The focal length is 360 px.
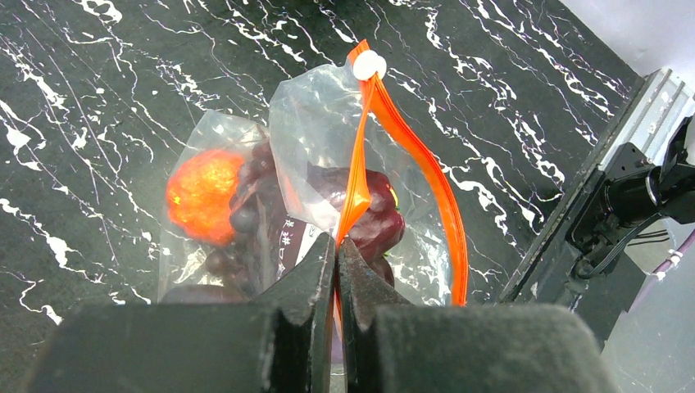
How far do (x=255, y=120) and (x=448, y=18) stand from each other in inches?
12.32

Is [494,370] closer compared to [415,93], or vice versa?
[494,370]

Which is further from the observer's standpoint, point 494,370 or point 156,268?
point 156,268

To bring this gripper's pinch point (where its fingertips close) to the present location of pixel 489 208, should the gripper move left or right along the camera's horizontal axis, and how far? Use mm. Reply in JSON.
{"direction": "right", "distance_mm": 178}

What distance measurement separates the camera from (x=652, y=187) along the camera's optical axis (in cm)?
39.5

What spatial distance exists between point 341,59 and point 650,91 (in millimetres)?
507

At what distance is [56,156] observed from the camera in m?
0.32

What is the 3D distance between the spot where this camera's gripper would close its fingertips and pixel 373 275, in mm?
51

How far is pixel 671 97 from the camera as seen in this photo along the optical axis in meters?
0.56

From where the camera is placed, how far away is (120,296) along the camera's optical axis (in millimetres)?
301

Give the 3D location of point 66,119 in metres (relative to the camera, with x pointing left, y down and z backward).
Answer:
(0.257, -0.075, -0.328)

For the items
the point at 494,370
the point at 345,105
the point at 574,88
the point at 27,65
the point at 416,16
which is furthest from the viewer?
the point at 574,88

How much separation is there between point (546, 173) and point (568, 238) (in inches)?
3.42

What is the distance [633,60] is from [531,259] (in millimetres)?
427

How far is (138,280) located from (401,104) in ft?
1.09

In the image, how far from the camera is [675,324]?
443mm

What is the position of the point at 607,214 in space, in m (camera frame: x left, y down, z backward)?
(-0.338, 0.019, -0.444)

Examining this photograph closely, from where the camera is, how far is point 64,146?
1.053 ft

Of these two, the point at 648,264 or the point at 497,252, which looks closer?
the point at 497,252

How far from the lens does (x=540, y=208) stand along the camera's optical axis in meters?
0.44

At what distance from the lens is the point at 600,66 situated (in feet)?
1.77

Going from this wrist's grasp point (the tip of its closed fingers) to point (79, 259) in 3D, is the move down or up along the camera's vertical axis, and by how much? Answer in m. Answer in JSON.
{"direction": "down", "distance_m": 0.032}

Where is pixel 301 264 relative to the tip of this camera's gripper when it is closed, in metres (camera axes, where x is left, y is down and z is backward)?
(0.010, 0.001, 0.039)

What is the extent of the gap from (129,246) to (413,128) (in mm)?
322

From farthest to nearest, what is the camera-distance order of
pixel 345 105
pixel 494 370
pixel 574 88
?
1. pixel 574 88
2. pixel 345 105
3. pixel 494 370

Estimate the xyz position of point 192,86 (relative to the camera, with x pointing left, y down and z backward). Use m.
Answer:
(0.155, -0.118, -0.367)

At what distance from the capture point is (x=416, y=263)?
1.238 ft
